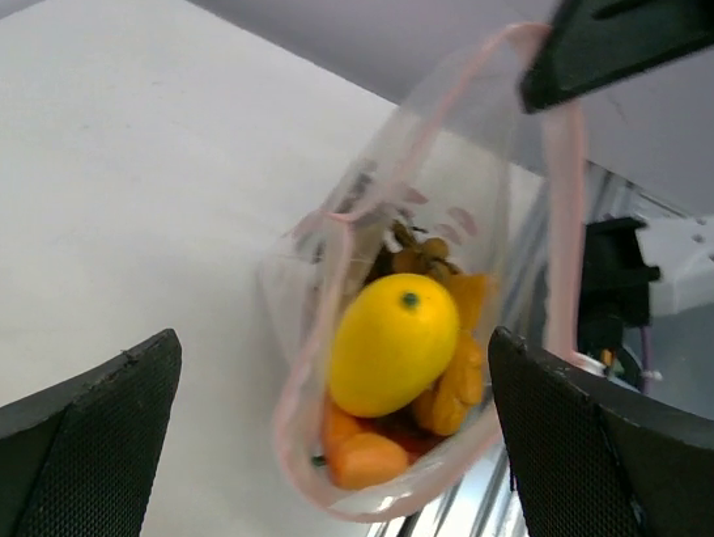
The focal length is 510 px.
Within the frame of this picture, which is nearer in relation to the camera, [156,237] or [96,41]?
[156,237]

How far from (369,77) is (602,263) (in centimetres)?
48.4

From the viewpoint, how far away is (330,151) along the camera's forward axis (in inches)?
24.12

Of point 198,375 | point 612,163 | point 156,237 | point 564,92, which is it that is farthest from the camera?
point 612,163

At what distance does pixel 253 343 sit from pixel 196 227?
0.142 m

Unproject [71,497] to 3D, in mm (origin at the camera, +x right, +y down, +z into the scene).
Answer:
(-51, 40, 87)

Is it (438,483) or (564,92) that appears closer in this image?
(564,92)

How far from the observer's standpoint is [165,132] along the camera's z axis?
0.577 metres

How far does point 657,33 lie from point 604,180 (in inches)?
22.26

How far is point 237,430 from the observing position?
402mm

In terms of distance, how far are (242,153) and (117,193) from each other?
144 millimetres

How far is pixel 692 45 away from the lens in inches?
7.00

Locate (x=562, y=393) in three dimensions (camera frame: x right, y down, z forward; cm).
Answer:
(4.1, 2.5, 10.3)

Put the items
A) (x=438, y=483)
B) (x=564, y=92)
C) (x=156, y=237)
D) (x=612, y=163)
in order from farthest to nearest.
(x=612, y=163), (x=156, y=237), (x=438, y=483), (x=564, y=92)

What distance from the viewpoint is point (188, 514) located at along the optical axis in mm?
360

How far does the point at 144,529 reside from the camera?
0.348 metres

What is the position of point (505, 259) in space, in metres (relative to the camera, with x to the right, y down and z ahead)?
(0.163, -0.009, 0.570)

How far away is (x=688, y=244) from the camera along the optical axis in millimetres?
379

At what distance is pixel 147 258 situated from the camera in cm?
47.6

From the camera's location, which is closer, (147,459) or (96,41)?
(147,459)

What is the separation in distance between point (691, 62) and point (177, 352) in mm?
647

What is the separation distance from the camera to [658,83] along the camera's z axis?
0.602 metres

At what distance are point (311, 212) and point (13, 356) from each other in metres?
0.302
